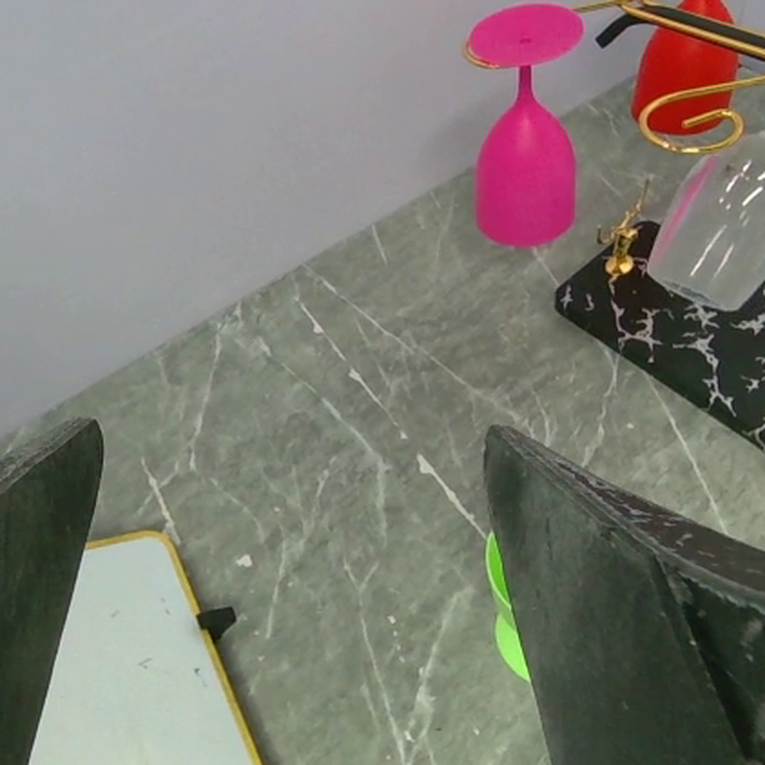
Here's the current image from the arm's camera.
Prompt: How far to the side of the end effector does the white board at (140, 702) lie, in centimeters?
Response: That's 11.4 cm left.

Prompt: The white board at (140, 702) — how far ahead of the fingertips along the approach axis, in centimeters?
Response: About 4.9 cm.

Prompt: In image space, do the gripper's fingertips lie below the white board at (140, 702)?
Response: No.

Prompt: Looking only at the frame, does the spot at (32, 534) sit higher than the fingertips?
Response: No.

